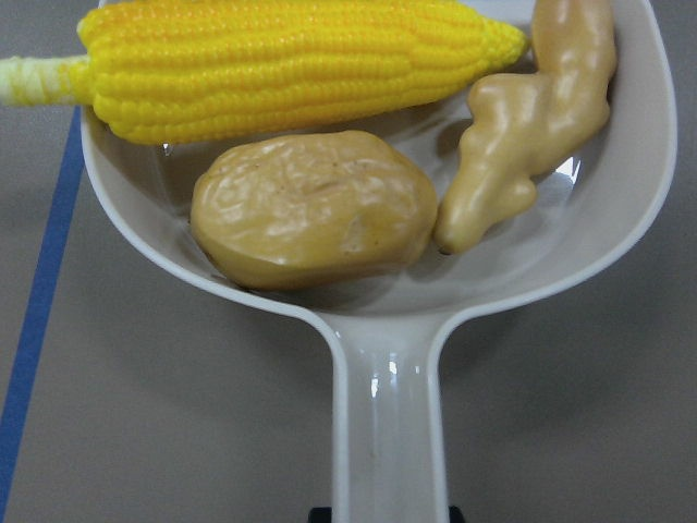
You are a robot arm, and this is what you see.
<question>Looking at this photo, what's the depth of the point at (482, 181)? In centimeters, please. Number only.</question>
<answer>20.1</answer>
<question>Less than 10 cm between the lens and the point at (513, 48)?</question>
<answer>nope</answer>
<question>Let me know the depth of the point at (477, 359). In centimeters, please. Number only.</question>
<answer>21.4</answer>
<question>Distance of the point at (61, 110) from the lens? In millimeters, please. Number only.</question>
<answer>233</answer>
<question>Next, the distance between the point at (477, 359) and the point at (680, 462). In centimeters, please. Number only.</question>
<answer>9.2</answer>
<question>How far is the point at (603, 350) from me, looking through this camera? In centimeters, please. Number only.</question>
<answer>21.6</answer>
